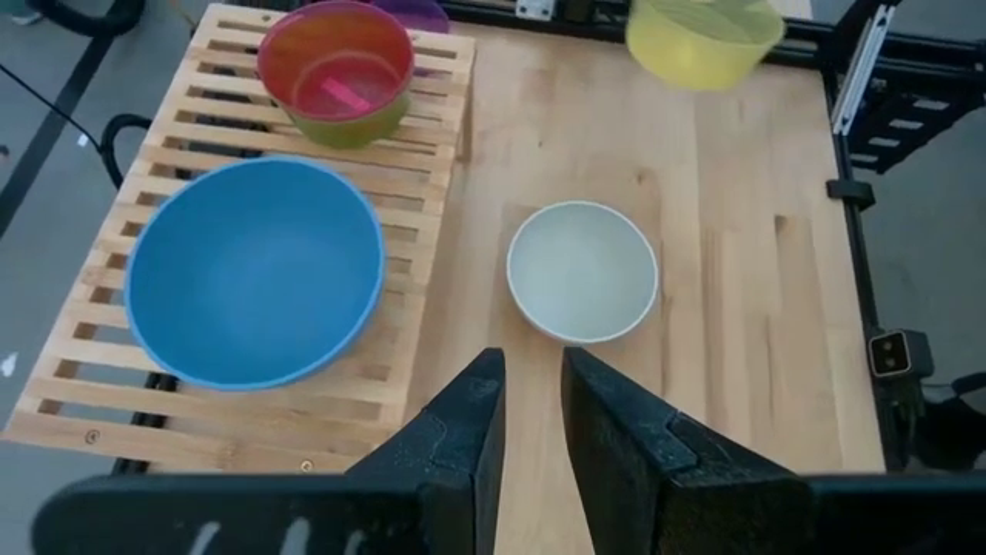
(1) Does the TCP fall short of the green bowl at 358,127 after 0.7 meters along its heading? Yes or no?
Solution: no
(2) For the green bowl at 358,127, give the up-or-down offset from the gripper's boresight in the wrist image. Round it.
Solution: up: 0.04 meters
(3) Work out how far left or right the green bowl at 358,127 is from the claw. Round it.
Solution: left: 0.12 meters
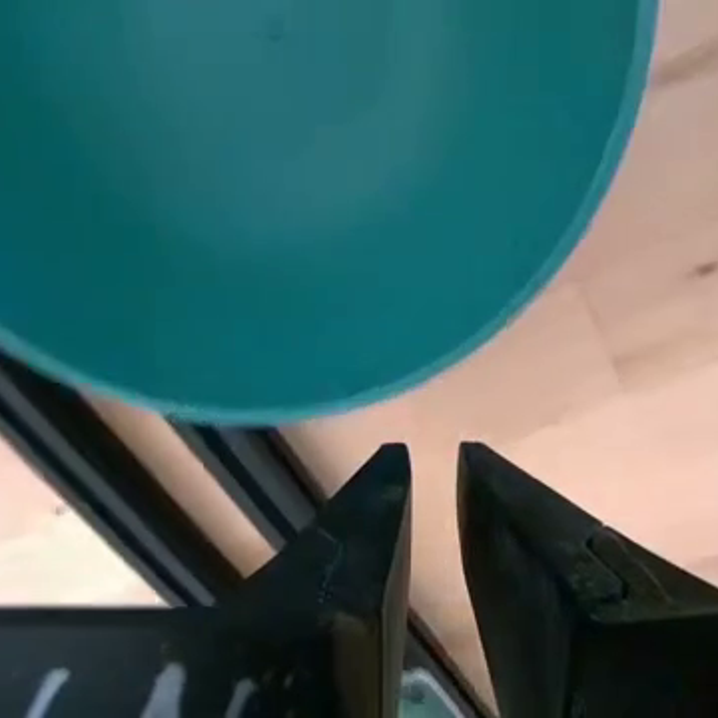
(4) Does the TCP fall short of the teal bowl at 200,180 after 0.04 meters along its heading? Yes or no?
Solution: yes
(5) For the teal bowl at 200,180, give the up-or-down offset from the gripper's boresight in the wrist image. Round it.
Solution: up: 0.04 meters
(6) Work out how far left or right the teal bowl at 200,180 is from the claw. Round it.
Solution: left: 0.06 meters
